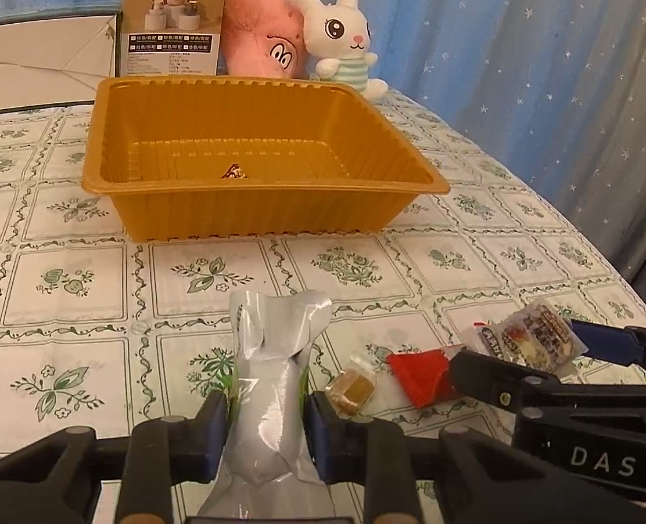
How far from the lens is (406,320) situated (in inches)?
11.77

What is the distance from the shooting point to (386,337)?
0.921 feet

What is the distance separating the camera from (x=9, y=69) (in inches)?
15.82

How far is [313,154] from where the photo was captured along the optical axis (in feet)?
1.501

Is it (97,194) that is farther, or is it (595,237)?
(595,237)

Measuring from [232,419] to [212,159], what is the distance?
32.1cm

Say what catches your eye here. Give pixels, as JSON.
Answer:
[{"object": "small sweet", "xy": [233, 171]}]

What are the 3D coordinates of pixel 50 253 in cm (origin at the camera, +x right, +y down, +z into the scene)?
(-19.3, -0.9, 26.5)

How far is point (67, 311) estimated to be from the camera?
23.1cm

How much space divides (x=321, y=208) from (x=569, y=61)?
952mm

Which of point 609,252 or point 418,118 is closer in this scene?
point 418,118

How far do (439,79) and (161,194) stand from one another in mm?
825

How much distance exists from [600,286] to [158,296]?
0.443 m

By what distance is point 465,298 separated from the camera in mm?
334

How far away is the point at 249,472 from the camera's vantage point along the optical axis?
123 mm

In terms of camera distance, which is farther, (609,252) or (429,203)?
(609,252)

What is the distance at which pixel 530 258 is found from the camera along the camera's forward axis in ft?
1.363

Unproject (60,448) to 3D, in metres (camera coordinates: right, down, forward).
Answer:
(-0.054, 0.039, 0.072)
